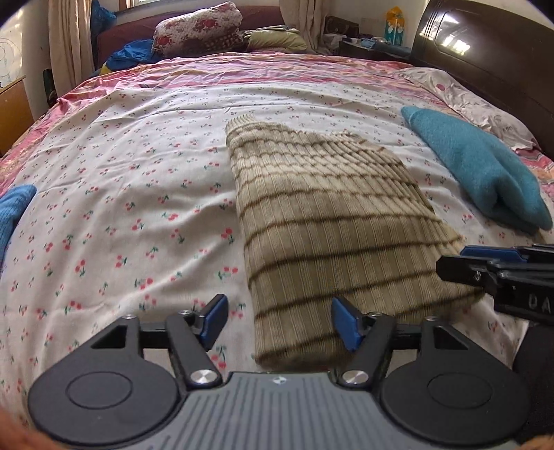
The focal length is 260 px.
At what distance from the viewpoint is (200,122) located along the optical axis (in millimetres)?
404

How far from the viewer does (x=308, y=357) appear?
0.464 ft

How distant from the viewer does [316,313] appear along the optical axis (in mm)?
153

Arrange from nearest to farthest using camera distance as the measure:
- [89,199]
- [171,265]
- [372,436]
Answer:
[372,436]
[171,265]
[89,199]

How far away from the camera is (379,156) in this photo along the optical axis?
25.9 centimetres

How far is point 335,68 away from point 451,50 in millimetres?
821

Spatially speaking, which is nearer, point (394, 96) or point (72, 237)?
point (72, 237)

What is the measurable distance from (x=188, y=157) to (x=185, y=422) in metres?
0.320

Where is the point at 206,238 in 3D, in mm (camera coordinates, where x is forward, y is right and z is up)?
(234, -68, 2)

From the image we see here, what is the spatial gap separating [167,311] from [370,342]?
6.12 inches

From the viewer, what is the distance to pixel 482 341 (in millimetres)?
174

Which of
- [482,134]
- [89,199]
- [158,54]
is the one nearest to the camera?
[89,199]

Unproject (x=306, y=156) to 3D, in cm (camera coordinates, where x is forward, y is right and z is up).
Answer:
(25.7, 2.9, 8.7)

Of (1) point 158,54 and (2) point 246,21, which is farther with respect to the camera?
(2) point 246,21

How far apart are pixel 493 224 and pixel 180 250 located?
40.9cm

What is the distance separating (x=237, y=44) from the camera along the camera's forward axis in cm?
133.6

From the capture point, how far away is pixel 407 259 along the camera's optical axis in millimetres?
177

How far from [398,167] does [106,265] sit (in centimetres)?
31.5

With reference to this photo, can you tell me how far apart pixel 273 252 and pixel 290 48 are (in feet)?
5.655

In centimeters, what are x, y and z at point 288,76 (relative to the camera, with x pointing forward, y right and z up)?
(64.4, 2.6, 47.6)

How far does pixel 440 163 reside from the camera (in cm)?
36.4

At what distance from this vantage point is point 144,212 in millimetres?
245

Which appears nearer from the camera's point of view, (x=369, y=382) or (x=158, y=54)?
(x=369, y=382)
